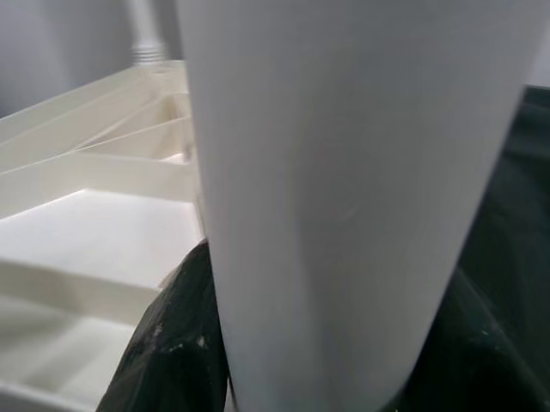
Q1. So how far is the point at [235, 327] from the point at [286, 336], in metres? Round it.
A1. My estimate is 0.01 metres.

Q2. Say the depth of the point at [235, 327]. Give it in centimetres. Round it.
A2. I'd estimate 6 centimetres.

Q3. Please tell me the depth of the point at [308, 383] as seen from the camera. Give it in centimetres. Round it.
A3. Somewhere near 6 centimetres.

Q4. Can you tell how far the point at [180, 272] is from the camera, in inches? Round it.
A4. Maybe 3 inches.

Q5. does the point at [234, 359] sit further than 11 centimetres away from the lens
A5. Nope

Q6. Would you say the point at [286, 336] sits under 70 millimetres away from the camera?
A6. Yep

